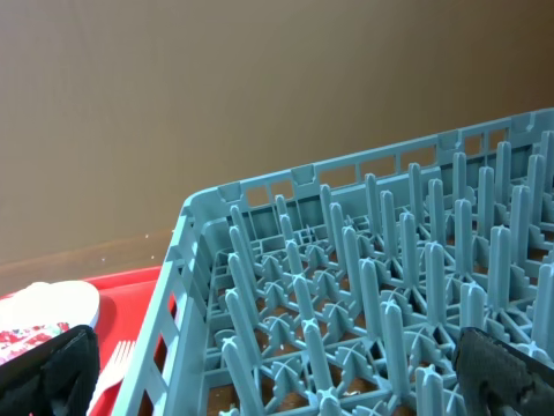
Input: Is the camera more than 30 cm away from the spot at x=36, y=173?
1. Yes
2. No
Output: 1
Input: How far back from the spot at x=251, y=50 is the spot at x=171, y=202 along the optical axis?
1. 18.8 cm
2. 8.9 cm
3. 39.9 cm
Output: 2
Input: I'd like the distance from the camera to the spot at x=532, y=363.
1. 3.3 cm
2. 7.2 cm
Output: 2
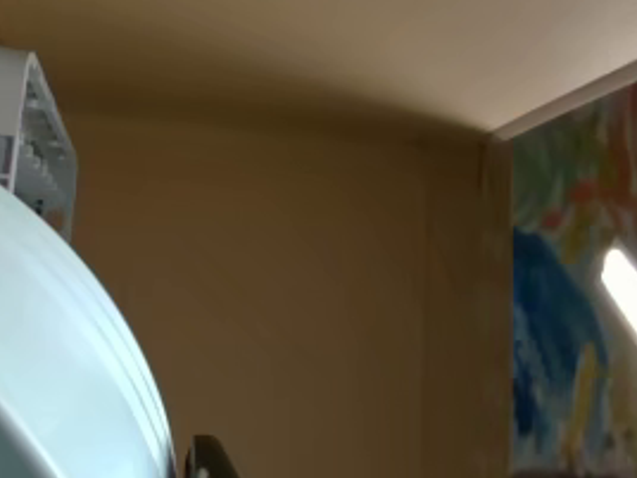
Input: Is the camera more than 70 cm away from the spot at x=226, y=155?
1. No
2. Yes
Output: 2
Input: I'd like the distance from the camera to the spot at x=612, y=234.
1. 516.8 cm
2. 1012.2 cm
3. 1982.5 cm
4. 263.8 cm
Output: 4
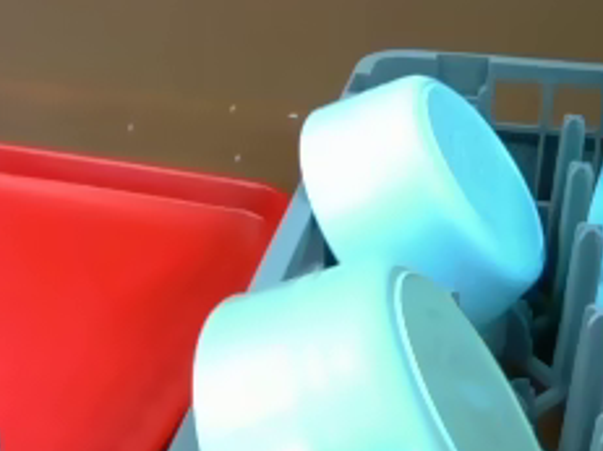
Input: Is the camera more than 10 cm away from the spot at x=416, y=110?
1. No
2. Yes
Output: 2
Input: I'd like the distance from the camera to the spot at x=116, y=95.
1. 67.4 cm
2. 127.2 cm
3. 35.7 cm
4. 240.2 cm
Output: 1
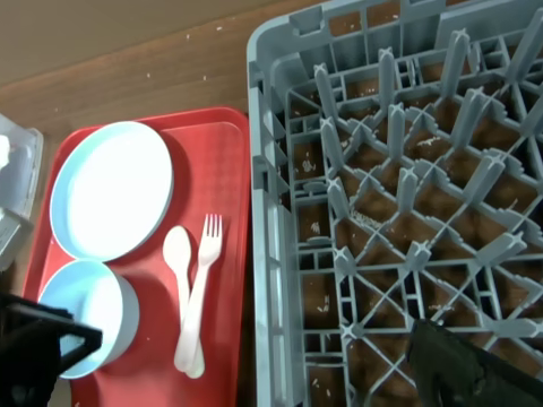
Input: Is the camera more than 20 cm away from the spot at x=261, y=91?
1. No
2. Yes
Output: 2
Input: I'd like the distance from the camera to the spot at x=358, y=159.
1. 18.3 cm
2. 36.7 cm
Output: 2
